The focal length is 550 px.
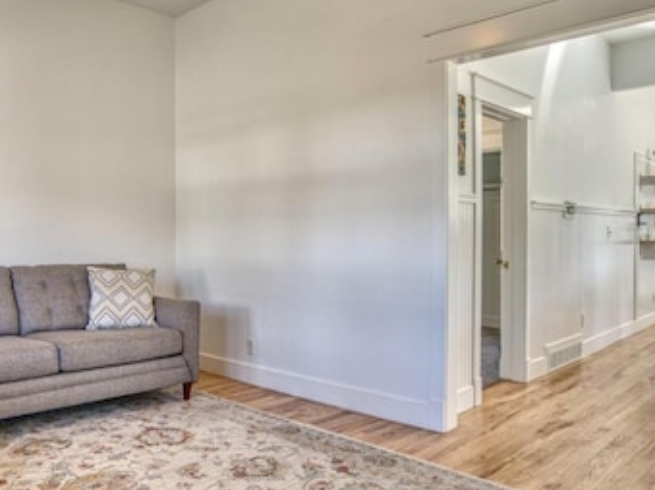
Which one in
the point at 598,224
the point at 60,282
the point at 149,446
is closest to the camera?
the point at 149,446

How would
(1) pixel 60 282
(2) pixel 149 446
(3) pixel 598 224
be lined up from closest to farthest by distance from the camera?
(2) pixel 149 446 → (1) pixel 60 282 → (3) pixel 598 224

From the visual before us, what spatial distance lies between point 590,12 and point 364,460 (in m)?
2.31

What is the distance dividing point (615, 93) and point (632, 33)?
2.10ft

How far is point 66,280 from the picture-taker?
355 cm

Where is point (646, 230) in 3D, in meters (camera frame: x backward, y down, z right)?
(-7.44, -0.14, 3.60)

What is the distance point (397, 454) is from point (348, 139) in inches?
74.5

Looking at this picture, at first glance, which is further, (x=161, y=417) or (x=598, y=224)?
(x=598, y=224)

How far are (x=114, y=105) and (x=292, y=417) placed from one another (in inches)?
110

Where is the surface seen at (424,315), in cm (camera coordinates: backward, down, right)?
(-333, 41, 51)

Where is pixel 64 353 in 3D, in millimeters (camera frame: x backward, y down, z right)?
(-2929, 629, -1508)

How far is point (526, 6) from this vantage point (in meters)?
3.03

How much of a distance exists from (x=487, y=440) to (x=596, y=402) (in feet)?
3.95

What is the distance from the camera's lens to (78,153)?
4004mm

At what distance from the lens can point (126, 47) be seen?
4363 millimetres

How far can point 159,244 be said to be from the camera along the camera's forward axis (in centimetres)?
458

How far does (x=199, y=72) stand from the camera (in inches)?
179

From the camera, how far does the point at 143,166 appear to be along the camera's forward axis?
4.48m

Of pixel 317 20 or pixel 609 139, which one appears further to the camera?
pixel 609 139

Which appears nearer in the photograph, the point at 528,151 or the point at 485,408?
the point at 485,408

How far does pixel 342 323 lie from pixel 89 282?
5.74 ft

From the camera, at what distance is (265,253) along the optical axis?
408 cm

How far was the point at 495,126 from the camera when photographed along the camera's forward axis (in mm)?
6886
